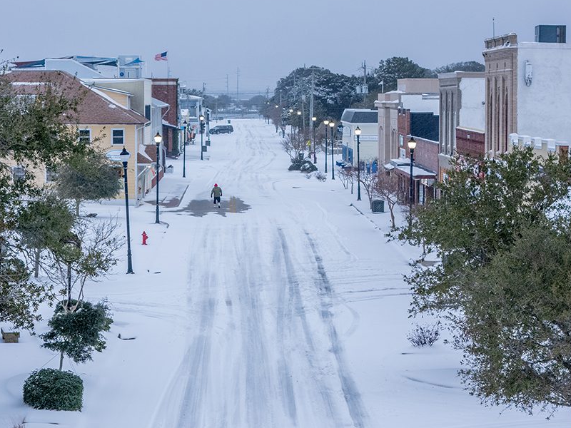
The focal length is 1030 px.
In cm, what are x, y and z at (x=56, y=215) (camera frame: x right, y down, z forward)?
(-561, 3, 2499)

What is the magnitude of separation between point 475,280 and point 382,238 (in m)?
27.5

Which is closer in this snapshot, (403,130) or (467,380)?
(467,380)

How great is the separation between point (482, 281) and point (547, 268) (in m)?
1.10

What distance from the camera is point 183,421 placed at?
21192 mm

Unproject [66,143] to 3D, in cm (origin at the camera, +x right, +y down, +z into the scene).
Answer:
(-570, -185, 2666)

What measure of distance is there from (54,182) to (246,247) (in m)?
9.17

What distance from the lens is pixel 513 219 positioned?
22714mm

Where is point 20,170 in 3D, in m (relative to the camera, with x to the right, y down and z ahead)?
(-12.74, -2.08, 49.12)

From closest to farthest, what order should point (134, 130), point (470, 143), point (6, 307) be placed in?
point (6, 307), point (470, 143), point (134, 130)

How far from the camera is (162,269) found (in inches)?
1506

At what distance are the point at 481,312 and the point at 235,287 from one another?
61.7ft

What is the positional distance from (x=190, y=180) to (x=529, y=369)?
195ft

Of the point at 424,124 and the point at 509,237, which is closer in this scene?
the point at 509,237

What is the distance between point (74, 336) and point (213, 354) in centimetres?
478

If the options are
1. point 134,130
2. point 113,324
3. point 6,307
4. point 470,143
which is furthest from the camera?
point 134,130

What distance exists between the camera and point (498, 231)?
22764mm

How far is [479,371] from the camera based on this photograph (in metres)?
17.7

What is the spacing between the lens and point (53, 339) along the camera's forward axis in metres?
23.5

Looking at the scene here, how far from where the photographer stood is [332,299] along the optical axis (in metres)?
33.3

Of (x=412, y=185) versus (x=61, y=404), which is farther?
(x=412, y=185)

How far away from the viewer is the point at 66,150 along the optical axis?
26.9 m

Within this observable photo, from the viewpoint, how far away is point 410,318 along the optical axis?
30455 millimetres
